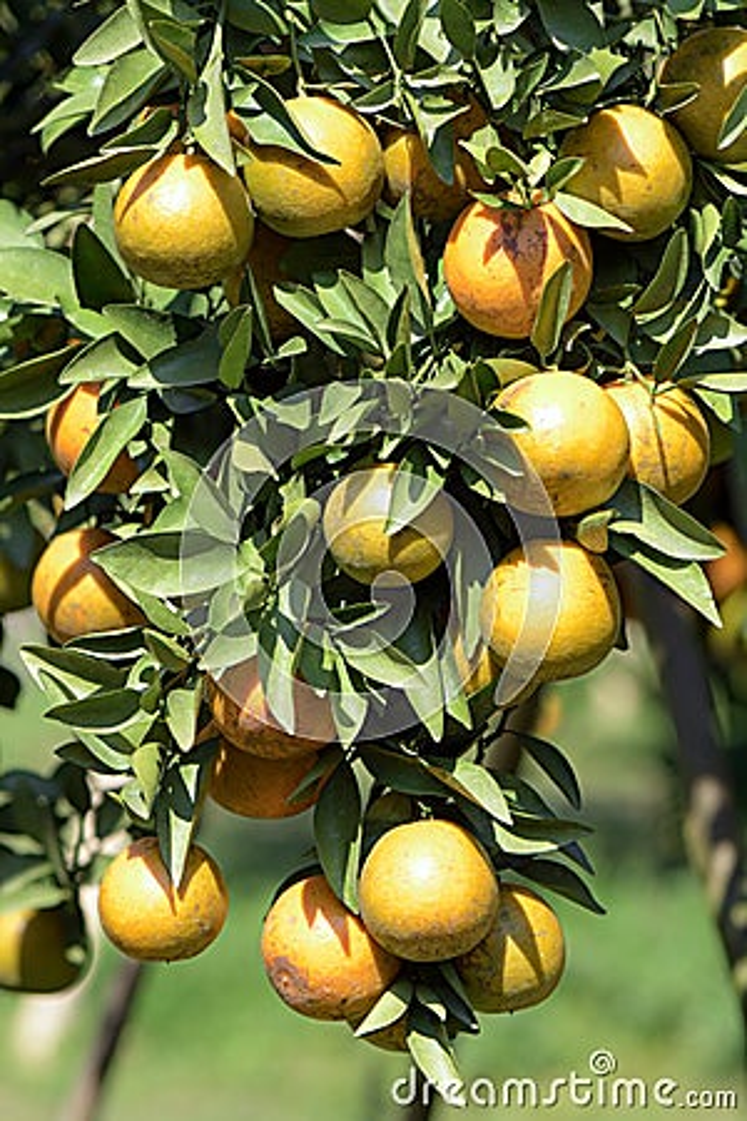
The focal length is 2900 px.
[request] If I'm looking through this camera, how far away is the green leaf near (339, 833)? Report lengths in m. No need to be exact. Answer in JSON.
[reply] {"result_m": 1.3}
